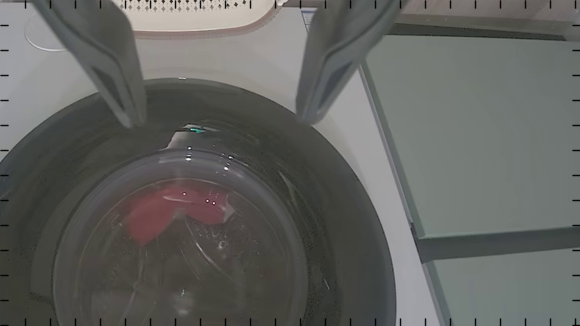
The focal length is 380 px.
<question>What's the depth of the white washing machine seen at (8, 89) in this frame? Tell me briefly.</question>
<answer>Estimated at 19.3 inches.</answer>
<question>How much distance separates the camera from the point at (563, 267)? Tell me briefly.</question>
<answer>It's 24.7 inches away.</answer>
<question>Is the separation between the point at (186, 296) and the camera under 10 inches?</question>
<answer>no</answer>
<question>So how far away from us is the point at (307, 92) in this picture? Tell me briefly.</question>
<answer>Somewhere near 4.1 inches.</answer>
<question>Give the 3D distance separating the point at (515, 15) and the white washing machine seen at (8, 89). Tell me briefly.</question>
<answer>About 42.7 inches.</answer>
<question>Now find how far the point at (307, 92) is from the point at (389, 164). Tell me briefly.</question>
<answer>It comes to 20.9 inches.</answer>
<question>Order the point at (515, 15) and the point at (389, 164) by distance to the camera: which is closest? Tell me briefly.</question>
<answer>Should be the point at (389, 164).</answer>
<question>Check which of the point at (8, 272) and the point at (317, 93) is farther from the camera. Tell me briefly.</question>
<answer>The farther one is the point at (8, 272).</answer>
